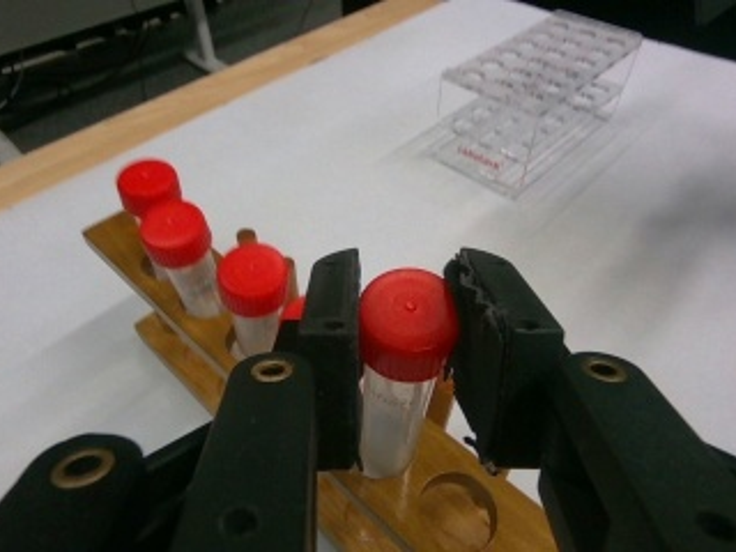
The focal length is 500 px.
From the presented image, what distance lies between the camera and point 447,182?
38.7 cm

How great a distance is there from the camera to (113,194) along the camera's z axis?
37.7 cm

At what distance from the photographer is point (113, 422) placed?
253 millimetres

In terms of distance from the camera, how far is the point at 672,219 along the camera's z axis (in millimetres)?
357

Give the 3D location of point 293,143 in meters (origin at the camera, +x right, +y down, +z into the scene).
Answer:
(-0.064, -0.112, 0.423)

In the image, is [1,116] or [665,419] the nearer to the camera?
[665,419]

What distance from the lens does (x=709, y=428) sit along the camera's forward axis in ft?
0.819

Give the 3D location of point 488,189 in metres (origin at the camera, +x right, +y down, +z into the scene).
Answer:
(0.091, -0.065, 0.381)

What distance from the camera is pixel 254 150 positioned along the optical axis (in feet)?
1.366

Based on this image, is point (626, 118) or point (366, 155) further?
point (626, 118)

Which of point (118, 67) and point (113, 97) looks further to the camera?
point (118, 67)

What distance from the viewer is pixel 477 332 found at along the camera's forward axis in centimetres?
8.3

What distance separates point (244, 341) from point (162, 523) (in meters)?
0.101

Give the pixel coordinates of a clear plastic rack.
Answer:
(541, 109)

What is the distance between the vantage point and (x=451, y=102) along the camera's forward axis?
18.10 inches

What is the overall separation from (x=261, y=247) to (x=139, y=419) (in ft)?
0.520

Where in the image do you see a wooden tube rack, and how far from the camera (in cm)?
[415, 507], 14.4 cm

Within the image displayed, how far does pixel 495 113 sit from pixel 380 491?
0.994 ft

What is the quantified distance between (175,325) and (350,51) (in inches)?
17.42
